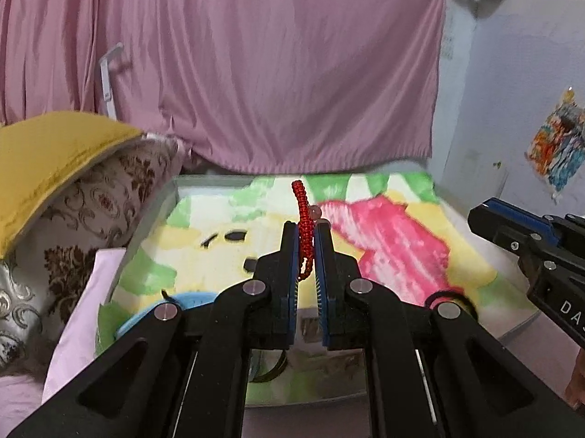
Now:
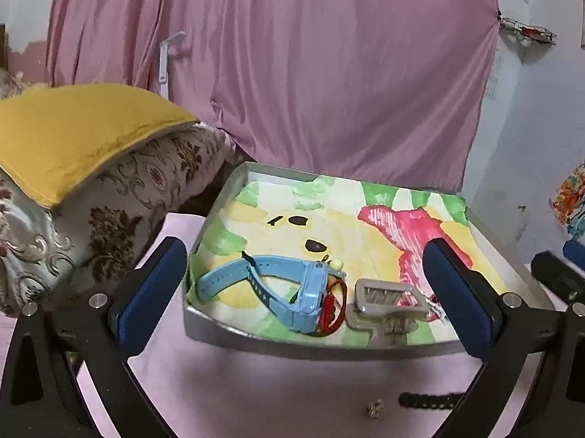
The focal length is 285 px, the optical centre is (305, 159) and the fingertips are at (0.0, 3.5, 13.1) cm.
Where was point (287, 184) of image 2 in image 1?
[222, 194]
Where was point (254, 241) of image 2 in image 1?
[187, 269]
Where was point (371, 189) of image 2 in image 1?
[318, 183]
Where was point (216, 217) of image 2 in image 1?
[137, 251]
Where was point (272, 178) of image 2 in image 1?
[205, 190]
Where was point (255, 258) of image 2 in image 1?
[177, 297]
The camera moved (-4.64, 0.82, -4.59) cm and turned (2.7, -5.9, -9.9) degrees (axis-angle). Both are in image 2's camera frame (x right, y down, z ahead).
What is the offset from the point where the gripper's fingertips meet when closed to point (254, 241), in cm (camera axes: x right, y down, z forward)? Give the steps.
Same point in image 1: (187, 269)
Lens distortion: too large to triangulate
Estimated depth: about 26.9 cm
Right of the camera: about -5.0 cm
Down from the camera: about 8.0 cm
From the fingertips = (right, down, depth) - fingertips = (-5.0, 8.0, 26.9) - (0.0, 3.5, 13.1) = (-5.0, 4.5, 13.8) cm
Would closing now pinch that exact spot? no
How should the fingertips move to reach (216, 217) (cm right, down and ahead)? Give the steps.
Same point in image 1: (137, 251)
Lens distortion: too large to triangulate
Estimated depth: about 25.1 cm
Right of the camera: about -8.3 cm
Down from the camera: about 5.3 cm
From the fingertips = (right, down, depth) - fingertips = (-8.3, 5.3, 25.1) - (0.0, 3.5, 13.1) = (-8.3, 1.8, 12.0) cm
Would closing now pinch that exact spot? no
